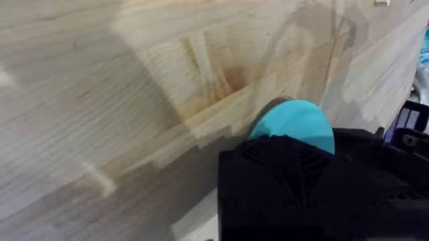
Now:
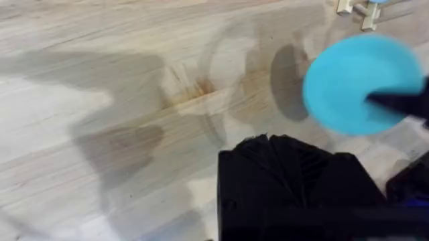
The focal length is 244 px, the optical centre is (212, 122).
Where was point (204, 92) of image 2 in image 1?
[231, 90]
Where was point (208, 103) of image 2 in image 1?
[234, 108]
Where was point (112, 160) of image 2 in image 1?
out of view
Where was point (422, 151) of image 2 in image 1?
[372, 133]
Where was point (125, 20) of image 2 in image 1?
out of view
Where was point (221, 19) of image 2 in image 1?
out of view
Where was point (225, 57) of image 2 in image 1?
[263, 27]
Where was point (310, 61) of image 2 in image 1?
[335, 39]
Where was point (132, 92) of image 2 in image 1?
[105, 99]
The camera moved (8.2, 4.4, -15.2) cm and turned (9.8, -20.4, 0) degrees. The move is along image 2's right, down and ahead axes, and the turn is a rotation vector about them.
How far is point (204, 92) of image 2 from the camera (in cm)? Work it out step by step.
Same point in image 1: (231, 90)
Lens distortion: small
Without the rotation = (231, 90) rotated by (-9.8, 20.4, 0) degrees = (325, 131)
Disparity in x = 325 - 204 = 121 px
Pixels from centre = 325 - 212 = 113 px
Depth = (focal length · move right - pixels from centre · move ahead) / disparity = (244 · 8.2 - 113 · (-15.2)) / 121 = (2000.8 - (-1717.6)) / 121 = 3718.4 / 121 = 30.7 cm
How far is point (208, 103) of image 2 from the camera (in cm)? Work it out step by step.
Same point in image 1: (234, 108)
Lens distortion: small
Without the rotation = (234, 108) rotated by (-9.8, 20.4, 0) degrees = (329, 151)
Disparity in x = 329 - 208 = 121 px
Pixels from centre = 329 - 212 = 117 px
Depth = (focal length · move right - pixels from centre · move ahead) / disparity = (244 · 8.2 - 117 · (-15.2)) / 121 = (2000.8 - (-1778.4)) / 121 = 3779.2 / 121 = 31.2 cm
